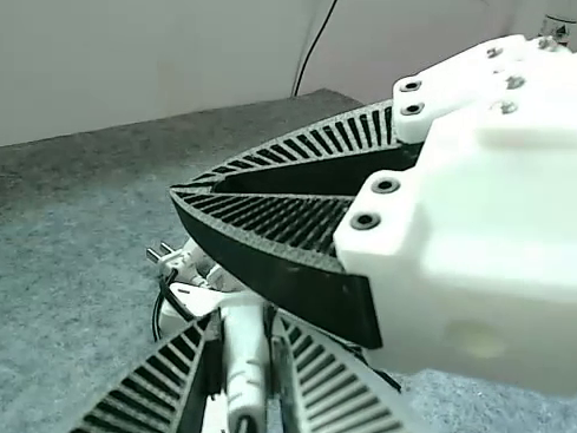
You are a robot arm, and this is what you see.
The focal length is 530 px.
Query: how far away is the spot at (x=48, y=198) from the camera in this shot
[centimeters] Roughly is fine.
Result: ~48 cm.
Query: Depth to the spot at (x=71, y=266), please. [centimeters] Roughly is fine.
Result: ~39 cm.
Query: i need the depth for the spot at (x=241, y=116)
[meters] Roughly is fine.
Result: ~0.74 m.
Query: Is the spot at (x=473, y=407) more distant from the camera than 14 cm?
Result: Yes.
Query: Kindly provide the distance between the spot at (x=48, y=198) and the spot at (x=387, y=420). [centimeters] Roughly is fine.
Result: ~46 cm.
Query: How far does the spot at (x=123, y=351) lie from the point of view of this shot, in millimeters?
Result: ~313 mm.
